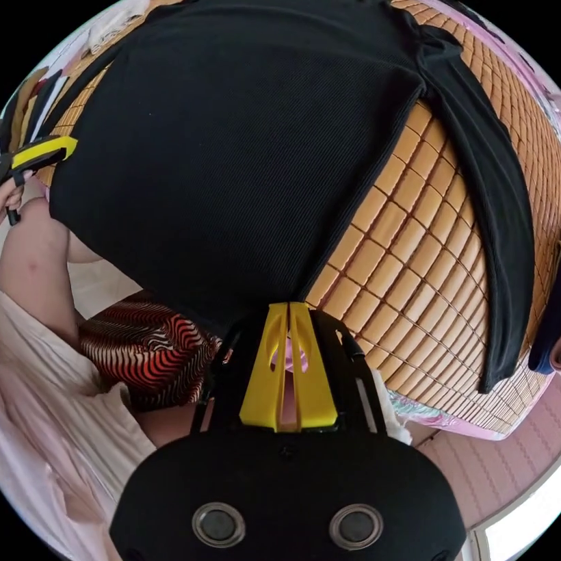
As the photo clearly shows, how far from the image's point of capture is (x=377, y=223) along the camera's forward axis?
0.135 metres

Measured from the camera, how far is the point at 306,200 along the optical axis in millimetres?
132

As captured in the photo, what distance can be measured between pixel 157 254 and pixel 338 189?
0.517ft

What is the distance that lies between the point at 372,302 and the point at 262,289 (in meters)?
0.091

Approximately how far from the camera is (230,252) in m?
0.144

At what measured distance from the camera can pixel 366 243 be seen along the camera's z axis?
139 mm

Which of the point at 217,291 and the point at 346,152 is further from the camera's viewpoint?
the point at 217,291

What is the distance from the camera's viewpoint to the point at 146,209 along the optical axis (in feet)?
0.471

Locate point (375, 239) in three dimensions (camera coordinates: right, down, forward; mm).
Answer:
(73, -33, 137)

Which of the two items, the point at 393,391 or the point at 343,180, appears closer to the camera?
the point at 343,180

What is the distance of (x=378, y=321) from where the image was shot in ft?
0.488

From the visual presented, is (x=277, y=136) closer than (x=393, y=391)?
Yes

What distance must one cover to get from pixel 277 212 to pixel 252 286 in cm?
5.8

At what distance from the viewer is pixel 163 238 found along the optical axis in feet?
0.486

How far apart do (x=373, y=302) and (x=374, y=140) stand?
130mm

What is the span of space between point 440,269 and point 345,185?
0.109 m

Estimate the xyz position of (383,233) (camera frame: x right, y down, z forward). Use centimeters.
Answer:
(8.0, -3.8, 13.6)

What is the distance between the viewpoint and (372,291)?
145 mm

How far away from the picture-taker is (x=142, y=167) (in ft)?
0.440

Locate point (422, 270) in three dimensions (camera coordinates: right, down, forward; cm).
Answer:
(12.0, -1.2, 13.7)

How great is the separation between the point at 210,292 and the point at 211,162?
0.341 ft
